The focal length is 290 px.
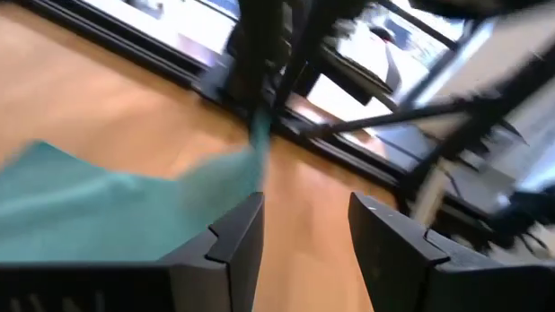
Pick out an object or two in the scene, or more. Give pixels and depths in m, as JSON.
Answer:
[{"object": "cloth", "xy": [98, 205], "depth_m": 0.291}]

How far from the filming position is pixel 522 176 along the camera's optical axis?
2.918 metres

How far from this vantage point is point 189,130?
428mm

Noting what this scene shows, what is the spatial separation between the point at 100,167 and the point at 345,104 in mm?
575

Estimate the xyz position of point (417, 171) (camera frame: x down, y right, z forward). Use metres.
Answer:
(0.029, 0.252, 0.521)

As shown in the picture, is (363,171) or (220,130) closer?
(220,130)

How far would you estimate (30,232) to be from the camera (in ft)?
0.816

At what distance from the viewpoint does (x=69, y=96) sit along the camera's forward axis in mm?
374

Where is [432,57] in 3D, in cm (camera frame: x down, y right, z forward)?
(-101.5, 159.9, 297.5)

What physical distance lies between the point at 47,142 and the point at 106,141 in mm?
57

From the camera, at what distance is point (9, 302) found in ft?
0.118

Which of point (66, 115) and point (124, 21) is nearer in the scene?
point (66, 115)

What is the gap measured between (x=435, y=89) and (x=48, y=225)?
3425mm

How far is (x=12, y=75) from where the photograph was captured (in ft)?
1.170

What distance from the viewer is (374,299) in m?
0.081

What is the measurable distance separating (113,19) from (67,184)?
0.354 metres

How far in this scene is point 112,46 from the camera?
0.473 metres

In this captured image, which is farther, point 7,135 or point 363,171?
point 363,171
